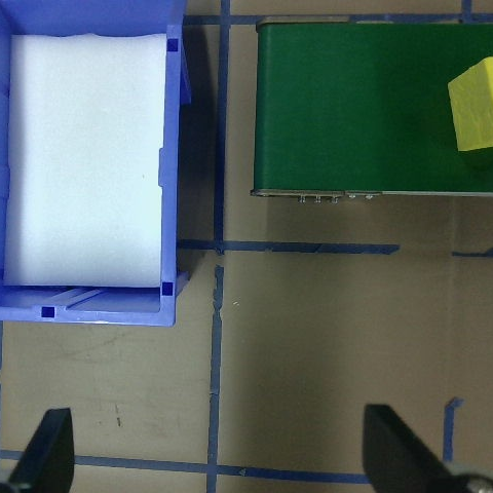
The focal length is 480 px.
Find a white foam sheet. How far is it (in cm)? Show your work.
Location: (88, 91)
Endpoints: (82, 284), (88, 35)
Apparent span = √((88 - 82)² + (284 - 35)²) = 249 px
Real span ≈ 25.2 cm
Depth = focal length × real span / apparent span = 480 × 25.2 / 249 = 48.6 cm
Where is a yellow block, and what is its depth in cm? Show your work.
Location: (477, 89)
Endpoints: (475, 66), (475, 148)
Apparent span = 148 - 66 = 82 px
Real span ≈ 6.5 cm
Depth = focal length × real span / apparent span = 480 × 6.5 / 82 = 38.0 cm
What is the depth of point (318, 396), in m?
0.497
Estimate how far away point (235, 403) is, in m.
0.505
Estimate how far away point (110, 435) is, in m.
0.518
